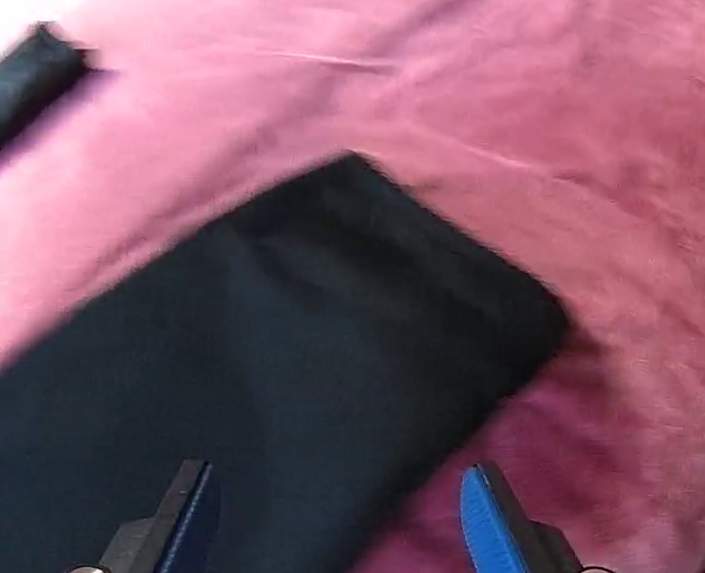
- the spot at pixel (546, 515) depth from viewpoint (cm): 18.0
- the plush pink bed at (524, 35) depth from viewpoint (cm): 33.7
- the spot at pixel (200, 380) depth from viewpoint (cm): 23.4
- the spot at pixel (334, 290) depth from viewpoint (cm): 24.2
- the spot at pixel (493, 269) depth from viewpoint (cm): 23.3
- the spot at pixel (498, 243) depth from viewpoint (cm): 24.3
